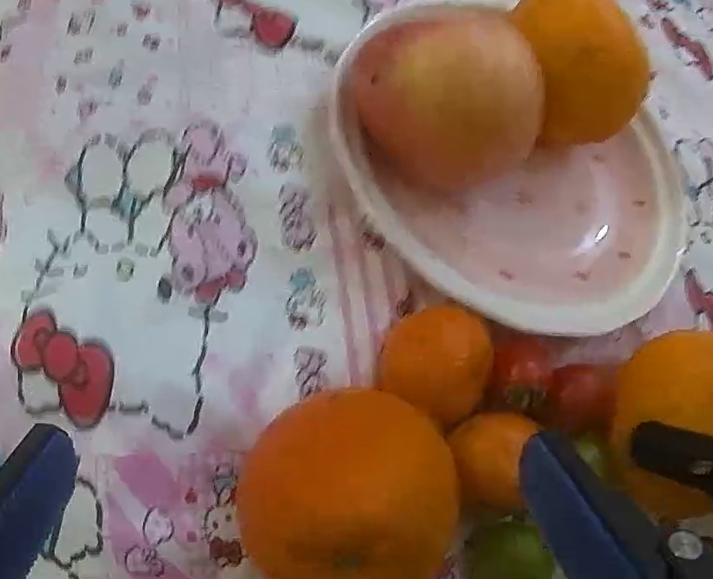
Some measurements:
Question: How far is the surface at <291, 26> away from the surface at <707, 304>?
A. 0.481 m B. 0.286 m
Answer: B

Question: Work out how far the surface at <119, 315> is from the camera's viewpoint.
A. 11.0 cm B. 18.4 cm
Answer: B

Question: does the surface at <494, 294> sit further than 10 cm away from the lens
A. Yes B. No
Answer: A

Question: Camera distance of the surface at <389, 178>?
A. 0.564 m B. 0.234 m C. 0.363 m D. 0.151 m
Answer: B

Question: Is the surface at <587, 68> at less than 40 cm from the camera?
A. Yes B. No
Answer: A

